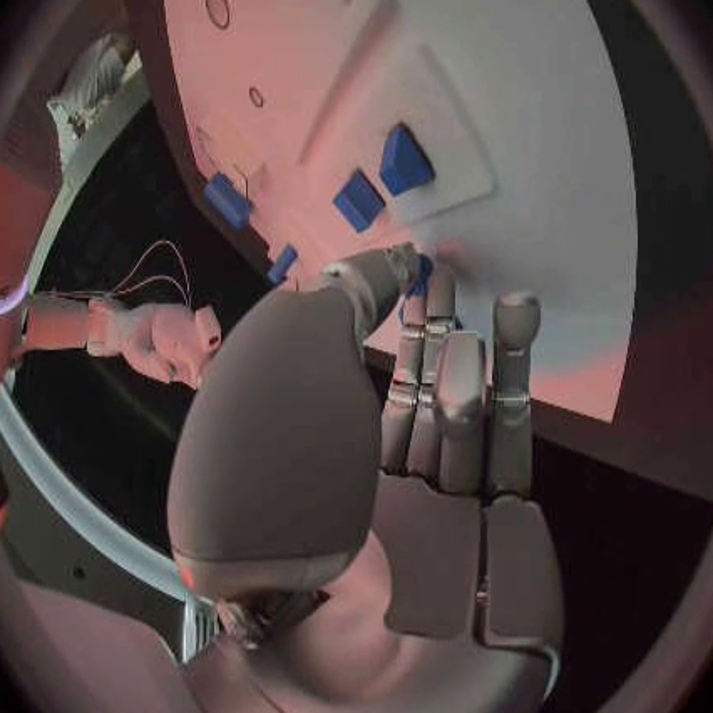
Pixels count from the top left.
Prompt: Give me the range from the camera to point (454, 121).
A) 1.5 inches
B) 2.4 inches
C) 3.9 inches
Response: B)

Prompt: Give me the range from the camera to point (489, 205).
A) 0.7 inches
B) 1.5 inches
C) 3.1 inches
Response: C)

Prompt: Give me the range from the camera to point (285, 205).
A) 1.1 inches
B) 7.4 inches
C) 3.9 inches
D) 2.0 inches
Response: B)

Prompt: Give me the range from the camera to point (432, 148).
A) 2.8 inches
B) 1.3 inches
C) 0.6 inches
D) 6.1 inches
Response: A)

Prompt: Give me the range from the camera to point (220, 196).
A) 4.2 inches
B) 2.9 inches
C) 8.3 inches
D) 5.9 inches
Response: C)

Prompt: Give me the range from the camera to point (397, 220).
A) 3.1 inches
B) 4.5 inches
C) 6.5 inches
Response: B)

